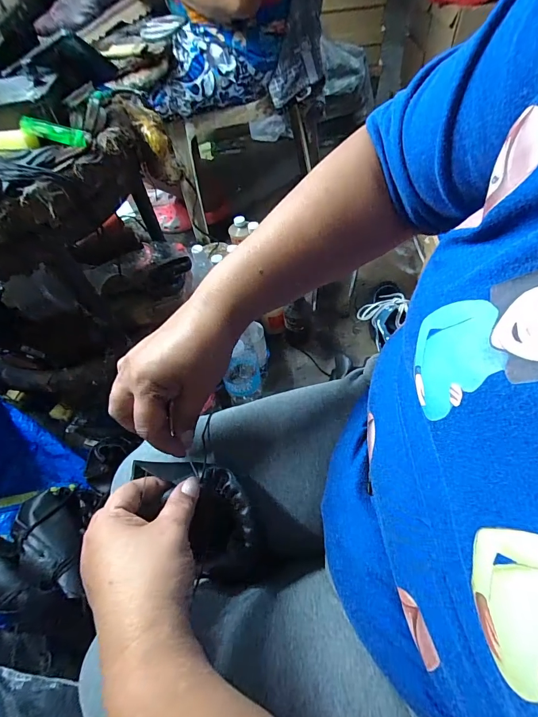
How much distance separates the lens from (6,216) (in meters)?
0.371

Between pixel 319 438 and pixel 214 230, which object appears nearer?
pixel 319 438

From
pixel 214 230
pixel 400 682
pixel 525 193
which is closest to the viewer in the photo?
pixel 525 193

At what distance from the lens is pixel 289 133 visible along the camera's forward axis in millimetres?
1478

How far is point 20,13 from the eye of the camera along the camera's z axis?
3.362 feet

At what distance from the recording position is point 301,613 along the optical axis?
26.4cm

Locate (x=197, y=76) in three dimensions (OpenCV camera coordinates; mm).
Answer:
(-153, -606, 762)

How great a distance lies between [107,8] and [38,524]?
108.8 centimetres

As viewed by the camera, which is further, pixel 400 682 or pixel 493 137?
pixel 400 682

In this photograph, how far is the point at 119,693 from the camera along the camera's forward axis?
0.504ft

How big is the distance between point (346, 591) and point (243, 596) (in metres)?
0.092

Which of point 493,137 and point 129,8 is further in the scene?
point 129,8

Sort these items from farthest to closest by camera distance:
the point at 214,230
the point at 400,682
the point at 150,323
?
the point at 214,230, the point at 150,323, the point at 400,682

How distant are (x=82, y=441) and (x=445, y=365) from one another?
0.849 metres

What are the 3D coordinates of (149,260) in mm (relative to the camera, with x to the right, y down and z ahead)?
(-237, -195, 702)

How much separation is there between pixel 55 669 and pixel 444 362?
67.7cm

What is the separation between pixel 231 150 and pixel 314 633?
5.409ft

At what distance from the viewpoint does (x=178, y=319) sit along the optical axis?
0.908 ft

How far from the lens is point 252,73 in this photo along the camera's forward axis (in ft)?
2.557

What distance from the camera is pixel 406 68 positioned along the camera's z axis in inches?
36.41

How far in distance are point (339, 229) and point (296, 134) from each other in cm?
146.4

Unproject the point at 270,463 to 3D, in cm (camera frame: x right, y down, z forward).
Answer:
(0.1, 9.5, 31.8)

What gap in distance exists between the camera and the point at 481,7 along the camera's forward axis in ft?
2.411
